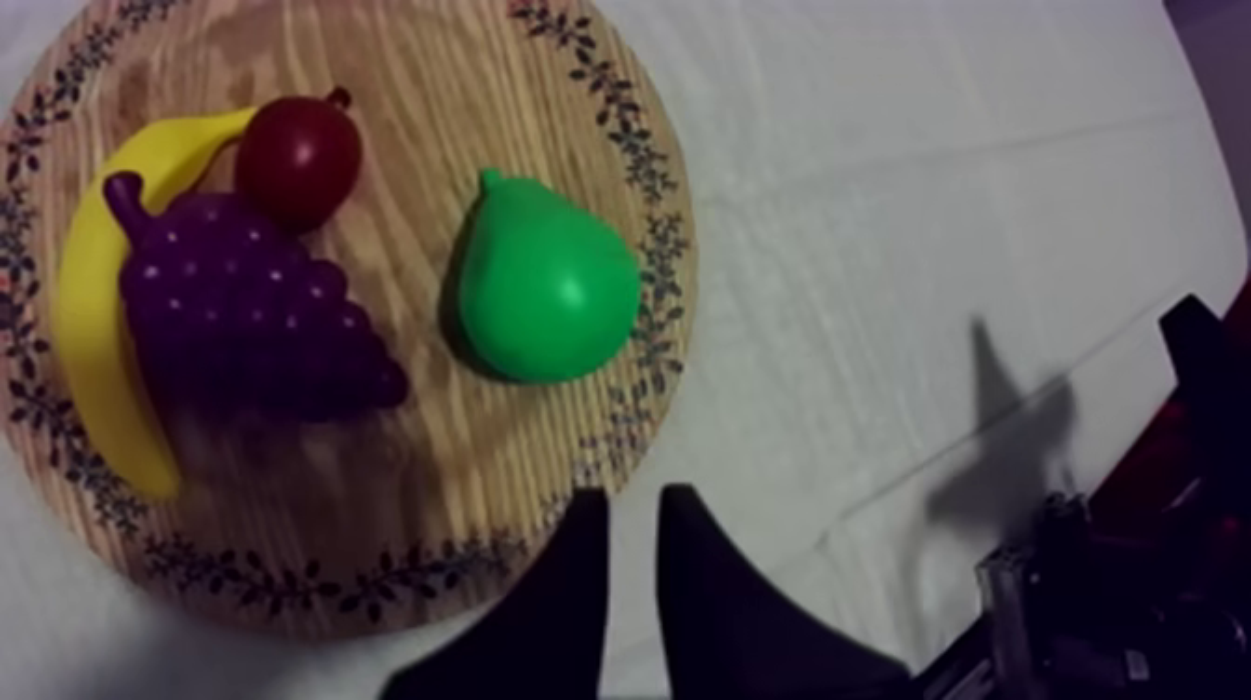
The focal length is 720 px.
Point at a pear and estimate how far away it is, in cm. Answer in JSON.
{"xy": [546, 282], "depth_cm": 24.9}
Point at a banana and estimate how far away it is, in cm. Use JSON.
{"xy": [86, 317], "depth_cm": 20.4}
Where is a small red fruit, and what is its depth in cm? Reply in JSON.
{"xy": [298, 157], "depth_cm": 23.0}
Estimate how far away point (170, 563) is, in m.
0.23
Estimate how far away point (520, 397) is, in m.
0.30
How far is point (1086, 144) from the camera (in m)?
0.53
